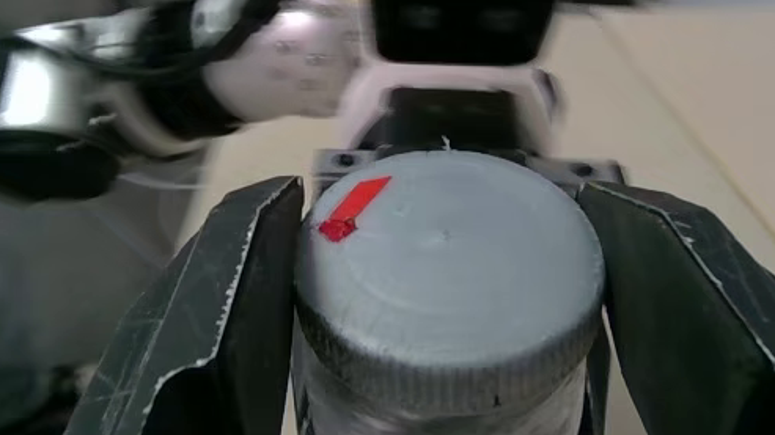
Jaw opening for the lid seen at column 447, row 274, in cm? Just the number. 4.2
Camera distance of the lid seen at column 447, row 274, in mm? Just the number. 87
